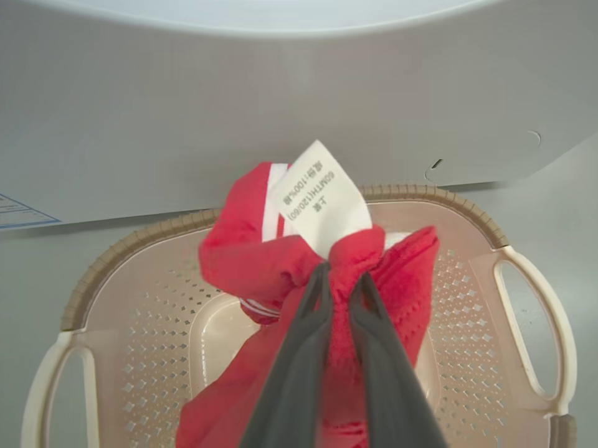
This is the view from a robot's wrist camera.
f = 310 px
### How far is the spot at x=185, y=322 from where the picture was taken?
around 25.4 centimeters

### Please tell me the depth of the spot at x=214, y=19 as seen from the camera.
around 14.2 centimeters

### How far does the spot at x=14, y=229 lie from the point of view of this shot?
around 30.7 centimeters

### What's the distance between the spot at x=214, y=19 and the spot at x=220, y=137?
around 8.9 centimeters

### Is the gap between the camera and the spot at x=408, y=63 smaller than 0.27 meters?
yes

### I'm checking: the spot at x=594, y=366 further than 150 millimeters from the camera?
yes

